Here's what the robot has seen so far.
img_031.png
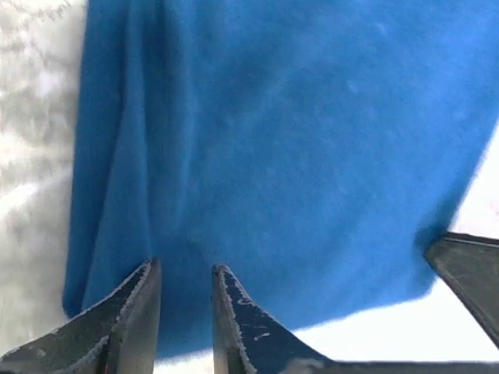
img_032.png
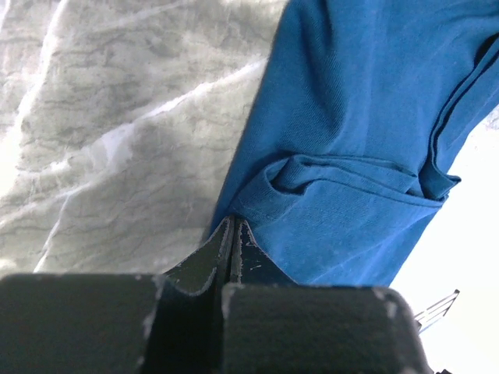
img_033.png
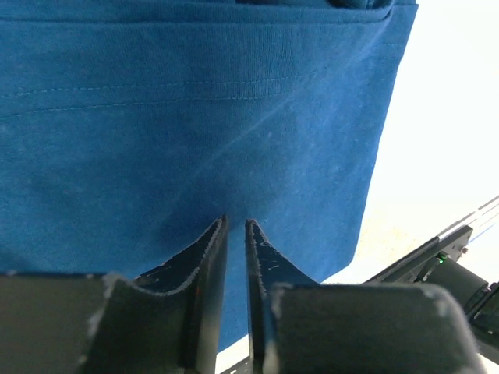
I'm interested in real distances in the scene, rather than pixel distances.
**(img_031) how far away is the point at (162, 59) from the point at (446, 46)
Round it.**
6 inches.

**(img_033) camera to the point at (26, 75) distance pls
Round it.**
3 inches.

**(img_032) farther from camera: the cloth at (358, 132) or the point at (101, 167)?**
The cloth at (358, 132).

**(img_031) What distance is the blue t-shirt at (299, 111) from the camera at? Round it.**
7 inches.

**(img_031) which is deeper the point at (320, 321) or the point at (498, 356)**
The point at (498, 356).

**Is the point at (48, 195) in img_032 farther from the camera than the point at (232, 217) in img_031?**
No.

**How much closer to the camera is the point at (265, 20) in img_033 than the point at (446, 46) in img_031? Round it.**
5 inches.

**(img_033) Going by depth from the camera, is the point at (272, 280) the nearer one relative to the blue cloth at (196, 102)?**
Yes.

